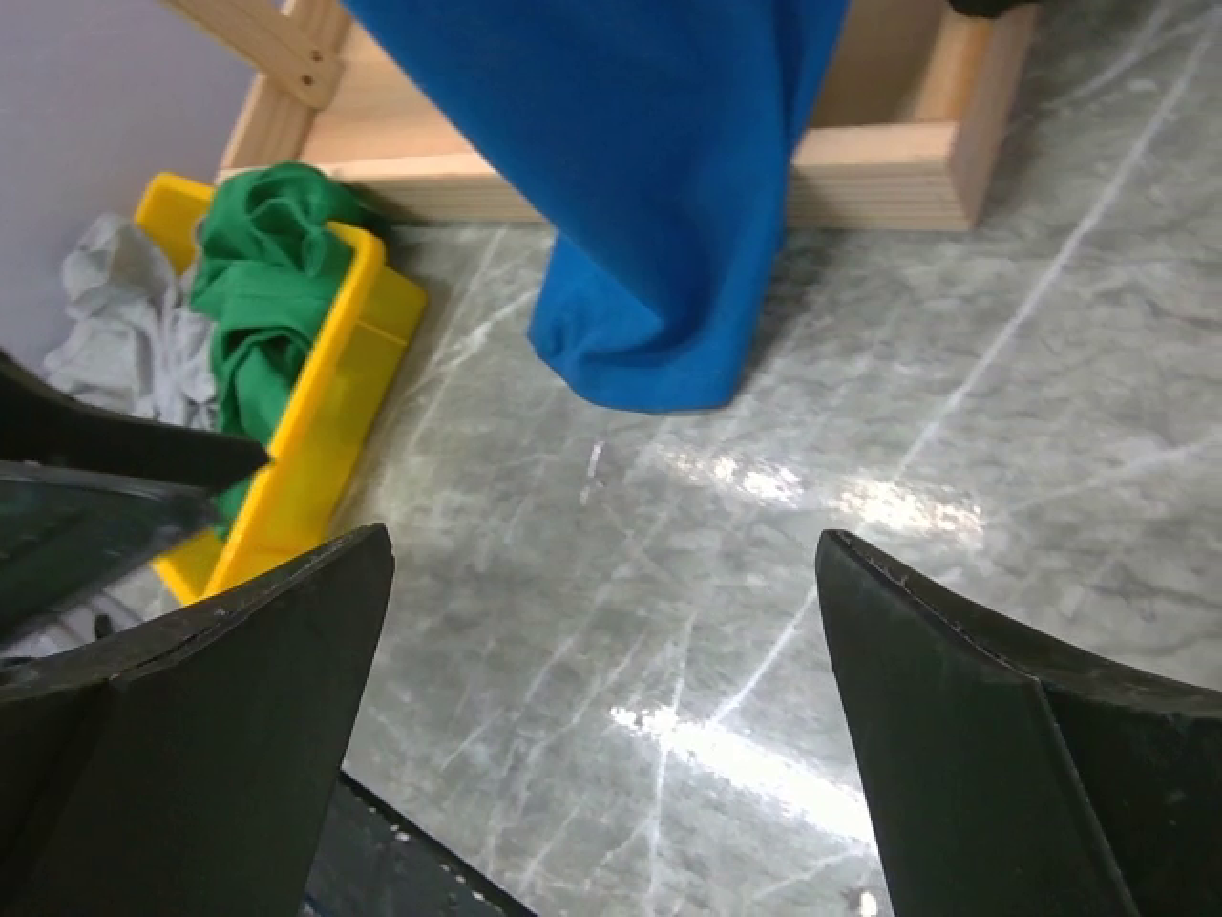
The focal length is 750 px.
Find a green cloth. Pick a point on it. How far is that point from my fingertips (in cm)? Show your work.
Where the fingertips would meet: pixel (598, 548), depth ≈ 14.9 cm
Green cloth: pixel (273, 266), depth ≈ 46.0 cm
Forward = object depth - fingertip depth = 46.0 - 14.9 = 31.1 cm
Right of the fingertips ≈ -21.2 cm
Down from the fingertips ≈ -13.4 cm
Straight-line distance = √(forward² + right² + down²) = √(31.1² + (-21.2)² + (-13.4)²) = 40.0 cm
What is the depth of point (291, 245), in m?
0.460
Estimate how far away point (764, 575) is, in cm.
31.2
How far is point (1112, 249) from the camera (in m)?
0.269
